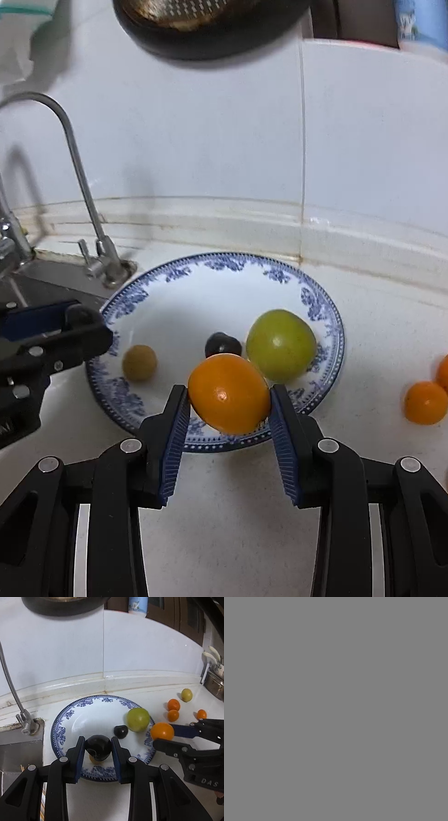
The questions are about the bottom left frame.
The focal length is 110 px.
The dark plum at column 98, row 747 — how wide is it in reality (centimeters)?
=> 2.7 centimeters
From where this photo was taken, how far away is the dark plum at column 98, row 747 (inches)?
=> 4.2 inches
